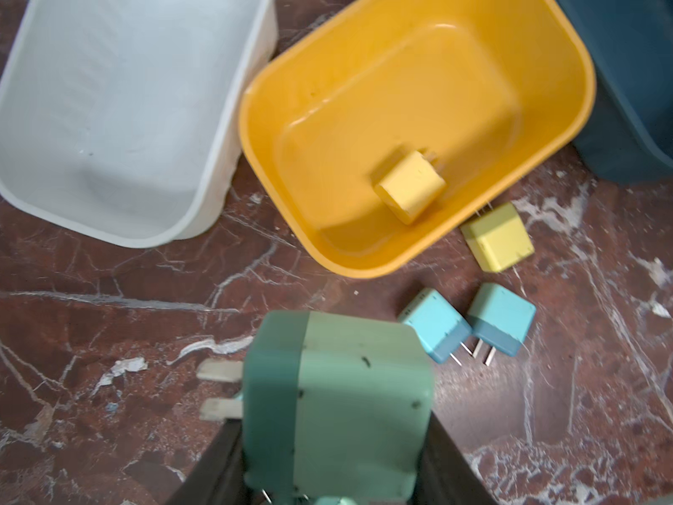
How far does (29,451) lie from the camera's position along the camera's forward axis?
0.249 meters

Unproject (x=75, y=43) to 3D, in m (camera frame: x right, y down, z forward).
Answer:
(-0.215, -0.161, 0.228)

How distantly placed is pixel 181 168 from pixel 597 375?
423 millimetres

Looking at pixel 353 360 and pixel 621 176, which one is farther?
pixel 621 176

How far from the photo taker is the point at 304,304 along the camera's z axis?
0.854 ft

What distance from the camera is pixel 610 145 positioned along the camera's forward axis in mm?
231

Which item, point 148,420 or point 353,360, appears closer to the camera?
point 353,360

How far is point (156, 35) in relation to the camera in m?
0.262

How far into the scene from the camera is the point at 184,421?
0.253 m

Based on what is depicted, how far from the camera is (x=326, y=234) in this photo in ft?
0.843

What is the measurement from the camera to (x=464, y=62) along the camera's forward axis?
0.879 feet

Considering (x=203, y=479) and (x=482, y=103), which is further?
(x=482, y=103)

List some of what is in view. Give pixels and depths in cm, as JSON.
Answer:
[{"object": "yellow plug", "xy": [498, 238], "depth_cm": 24.0}, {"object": "white box", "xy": [218, 166], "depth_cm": 20.5}, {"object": "yellow box", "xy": [361, 271], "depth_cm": 19.6}, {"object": "mint-green plug", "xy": [336, 393], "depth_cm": 6.7}]

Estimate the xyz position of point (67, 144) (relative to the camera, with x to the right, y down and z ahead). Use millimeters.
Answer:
(-236, -89, 243)

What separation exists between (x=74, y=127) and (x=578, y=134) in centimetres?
44.6

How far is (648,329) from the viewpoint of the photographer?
267 millimetres

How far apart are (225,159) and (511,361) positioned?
0.978ft

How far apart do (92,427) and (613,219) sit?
0.513 metres
